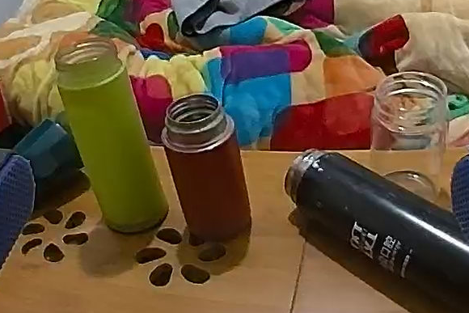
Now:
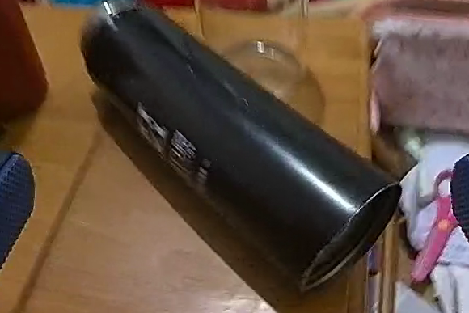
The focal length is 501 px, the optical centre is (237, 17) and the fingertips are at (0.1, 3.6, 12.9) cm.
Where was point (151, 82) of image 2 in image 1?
[360, 206]
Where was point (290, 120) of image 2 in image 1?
[454, 220]
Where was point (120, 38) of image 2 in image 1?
[326, 179]
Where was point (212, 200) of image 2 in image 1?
[408, 274]
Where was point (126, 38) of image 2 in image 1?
[332, 177]
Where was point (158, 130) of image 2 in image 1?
[370, 236]
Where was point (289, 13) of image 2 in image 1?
[431, 149]
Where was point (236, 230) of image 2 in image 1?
[425, 290]
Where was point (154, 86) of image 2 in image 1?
[363, 208]
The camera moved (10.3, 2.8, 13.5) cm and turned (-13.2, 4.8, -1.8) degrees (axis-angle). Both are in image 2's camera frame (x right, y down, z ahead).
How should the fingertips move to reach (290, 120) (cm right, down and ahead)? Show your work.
In image 1: (454, 220)
Lens distortion: too large to triangulate
Estimated depth ≈ 22.4 cm
Right of the camera = (x - centre x) · depth / focal length = (290 - 237) · 22.4 / 501 = 2.4 cm
Down from the camera = (y - centre y) · depth / focal length = (120 - 17) · 22.4 / 501 = 4.6 cm
Offset = (right, down, depth) - fingertips = (2.4, 4.6, 22.4) - (0.1, 3.6, 12.9) = (2.3, 1.0, 9.5) cm
Would closing now pinch that exact spot? no
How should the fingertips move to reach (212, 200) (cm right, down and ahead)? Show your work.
In image 1: (408, 274)
Lens distortion: too large to triangulate
Estimated depth ≈ 22.0 cm
Right of the camera ≈ -1.2 cm
Down from the camera ≈ 8.4 cm
Offset = (right, down, depth) - fingertips = (-1.2, 8.4, 22.0) - (0.1, 3.6, 12.9) = (-1.3, 4.8, 9.1) cm
Would closing now pinch that exact spot? no
